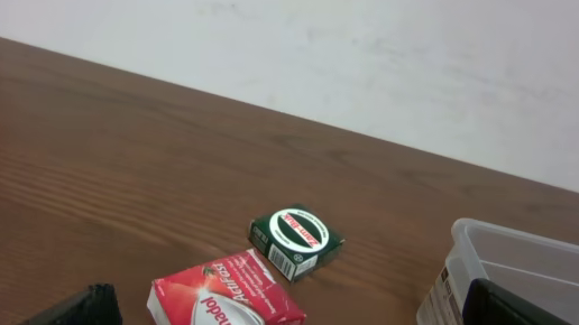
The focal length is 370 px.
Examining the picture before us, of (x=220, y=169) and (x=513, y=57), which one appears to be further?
(x=513, y=57)

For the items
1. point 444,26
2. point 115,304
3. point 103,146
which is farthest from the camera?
point 444,26

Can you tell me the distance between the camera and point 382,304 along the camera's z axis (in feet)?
1.05

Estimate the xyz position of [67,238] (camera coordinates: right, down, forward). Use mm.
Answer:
(-182, 62, 293)

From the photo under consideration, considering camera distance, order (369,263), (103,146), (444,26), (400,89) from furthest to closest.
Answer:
(400,89), (444,26), (103,146), (369,263)

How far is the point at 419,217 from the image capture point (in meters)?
0.45

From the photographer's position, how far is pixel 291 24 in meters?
0.53

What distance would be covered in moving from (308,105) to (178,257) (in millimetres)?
358

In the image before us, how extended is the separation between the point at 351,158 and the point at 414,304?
0.823 ft

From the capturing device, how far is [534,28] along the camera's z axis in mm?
501

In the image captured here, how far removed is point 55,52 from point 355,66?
488 millimetres

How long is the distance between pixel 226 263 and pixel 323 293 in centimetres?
9.8

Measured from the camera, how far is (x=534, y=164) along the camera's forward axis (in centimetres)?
60.4

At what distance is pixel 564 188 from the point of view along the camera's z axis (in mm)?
625

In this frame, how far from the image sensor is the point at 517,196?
57.5 cm

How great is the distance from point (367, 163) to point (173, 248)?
1.058ft

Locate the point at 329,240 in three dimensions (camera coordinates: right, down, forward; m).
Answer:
(0.036, 0.072, 0.335)

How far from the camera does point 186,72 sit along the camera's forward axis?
58.8cm

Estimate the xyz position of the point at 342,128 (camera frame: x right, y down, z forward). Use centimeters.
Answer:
(8.8, -5.7, 61.0)

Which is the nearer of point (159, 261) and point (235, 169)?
point (159, 261)

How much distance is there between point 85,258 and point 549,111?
639 millimetres

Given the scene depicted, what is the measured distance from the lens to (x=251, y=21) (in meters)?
0.54

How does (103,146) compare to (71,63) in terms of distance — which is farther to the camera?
(71,63)
